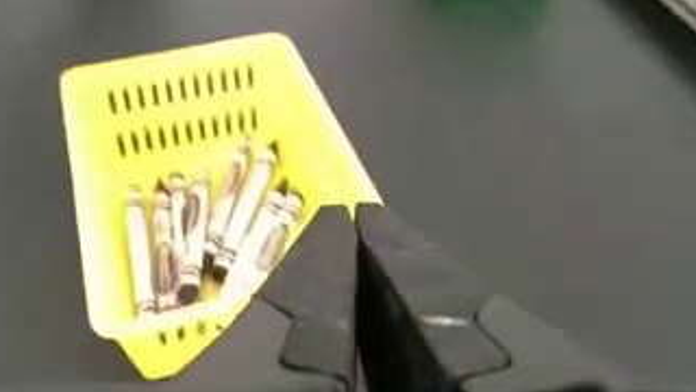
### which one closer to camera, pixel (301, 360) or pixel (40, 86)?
pixel (301, 360)

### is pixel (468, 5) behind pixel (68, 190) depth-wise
Yes

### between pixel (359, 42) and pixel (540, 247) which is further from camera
pixel (359, 42)

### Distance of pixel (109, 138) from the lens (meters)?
0.345

